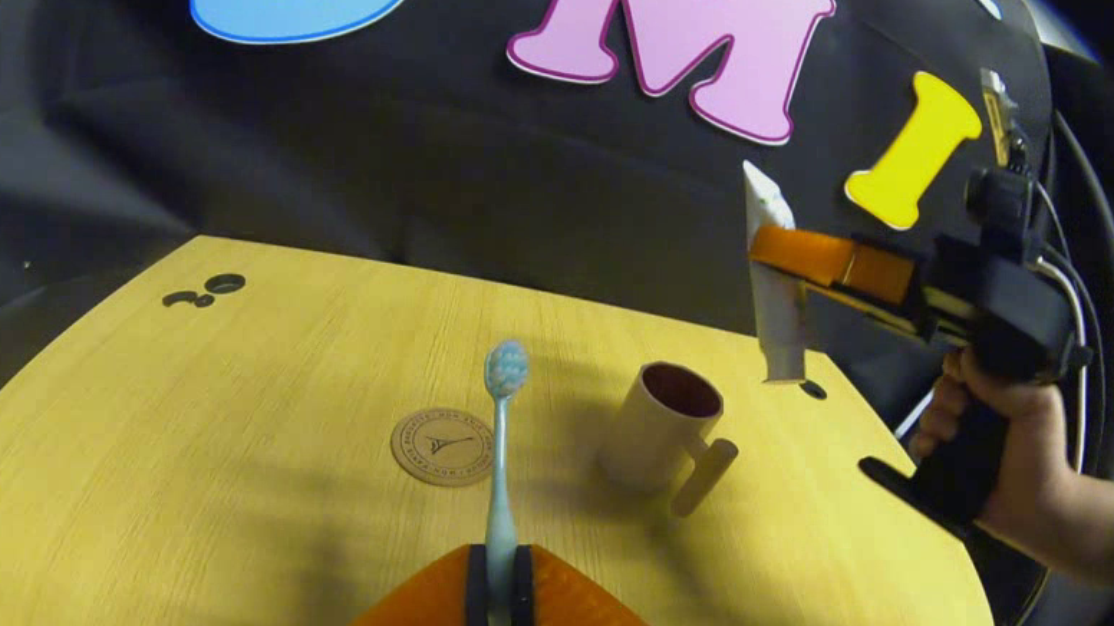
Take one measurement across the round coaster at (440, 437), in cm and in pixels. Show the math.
Physical span ≈ 8.2 cm
Edge pixels: (392, 447), (491, 447)
Apparent span = 491 - 392 = 99 px
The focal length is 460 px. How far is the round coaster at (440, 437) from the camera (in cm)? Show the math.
Depth = focal length * physical span / apparent span = 460 * 8.2 / 99 = 38.1 cm
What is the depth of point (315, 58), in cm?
37.8
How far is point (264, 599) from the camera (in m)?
0.215
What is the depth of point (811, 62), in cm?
36.2
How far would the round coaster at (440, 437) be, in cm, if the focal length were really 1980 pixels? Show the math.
Depth = focal length * physical span / apparent span = 1980 * 8.2 / 99 = 164.0 cm
